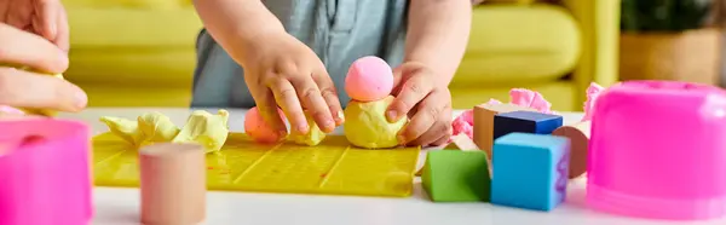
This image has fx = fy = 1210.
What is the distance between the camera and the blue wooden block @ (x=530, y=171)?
630 mm
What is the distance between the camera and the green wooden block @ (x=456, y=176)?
653 mm
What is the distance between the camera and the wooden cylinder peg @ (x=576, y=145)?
691 mm
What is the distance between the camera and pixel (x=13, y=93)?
747 mm
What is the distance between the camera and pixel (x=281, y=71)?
830 mm
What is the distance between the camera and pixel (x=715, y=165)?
609 mm
